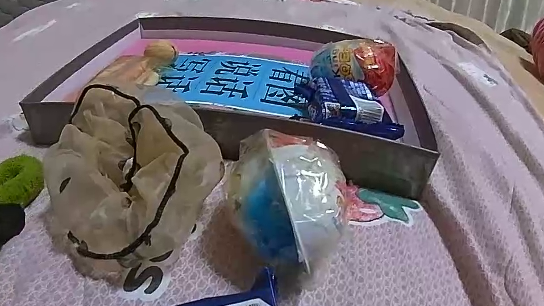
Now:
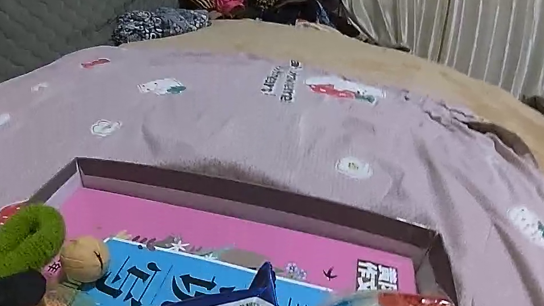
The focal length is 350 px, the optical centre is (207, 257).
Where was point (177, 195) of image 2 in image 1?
[213, 34]
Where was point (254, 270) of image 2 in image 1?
[271, 60]
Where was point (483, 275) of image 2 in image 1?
[431, 77]
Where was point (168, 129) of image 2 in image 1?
[195, 13]
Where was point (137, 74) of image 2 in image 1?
out of view
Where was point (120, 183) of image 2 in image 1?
[171, 31]
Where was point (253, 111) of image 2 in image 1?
[256, 5]
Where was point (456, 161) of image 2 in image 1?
[413, 36]
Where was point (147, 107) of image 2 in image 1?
[174, 5]
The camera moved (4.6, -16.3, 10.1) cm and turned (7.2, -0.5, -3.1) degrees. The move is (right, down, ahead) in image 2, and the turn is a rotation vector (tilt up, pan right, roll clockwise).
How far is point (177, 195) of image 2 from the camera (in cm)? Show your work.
In image 1: (213, 34)
Lens distortion: too large to triangulate
Depth: about 27.1 cm
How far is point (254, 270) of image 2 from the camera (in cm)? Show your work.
In image 1: (271, 60)
Lens distortion: too large to triangulate
Depth: about 22.8 cm
